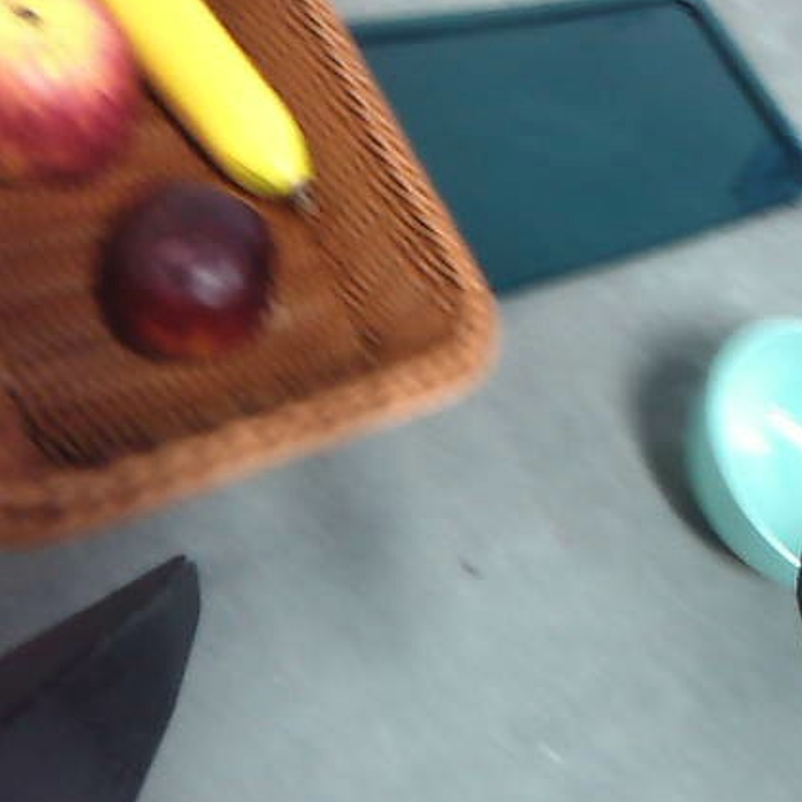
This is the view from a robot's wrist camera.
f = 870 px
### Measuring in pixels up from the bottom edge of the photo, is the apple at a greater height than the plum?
Yes.

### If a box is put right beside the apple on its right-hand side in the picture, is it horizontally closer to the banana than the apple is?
Yes.

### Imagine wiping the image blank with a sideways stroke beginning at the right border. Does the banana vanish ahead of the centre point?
No.

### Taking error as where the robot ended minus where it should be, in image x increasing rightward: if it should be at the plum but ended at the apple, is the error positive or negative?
Negative.

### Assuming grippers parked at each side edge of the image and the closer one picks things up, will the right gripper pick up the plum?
No.

